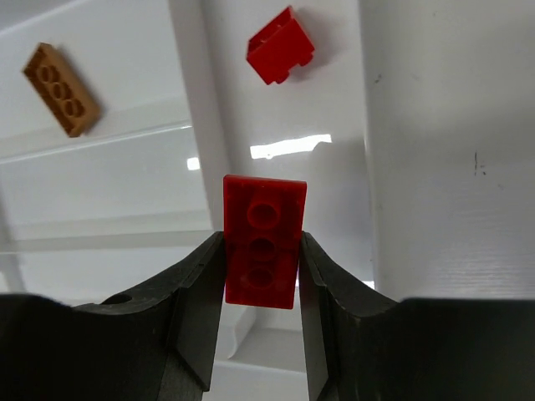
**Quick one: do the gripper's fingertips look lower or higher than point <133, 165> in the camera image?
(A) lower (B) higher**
(A)

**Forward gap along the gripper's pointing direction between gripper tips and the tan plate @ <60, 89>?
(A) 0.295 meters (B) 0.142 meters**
(B)

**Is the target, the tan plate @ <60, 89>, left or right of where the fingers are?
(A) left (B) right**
(A)

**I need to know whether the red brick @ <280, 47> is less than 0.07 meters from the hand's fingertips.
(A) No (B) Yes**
(A)

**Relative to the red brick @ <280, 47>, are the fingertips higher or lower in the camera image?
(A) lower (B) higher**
(A)

